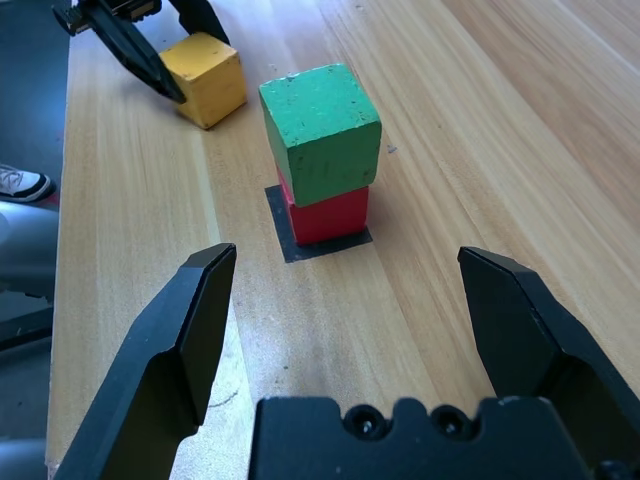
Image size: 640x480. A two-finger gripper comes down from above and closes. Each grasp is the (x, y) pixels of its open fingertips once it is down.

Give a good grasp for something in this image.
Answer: [[255, 171], [382, 136]]

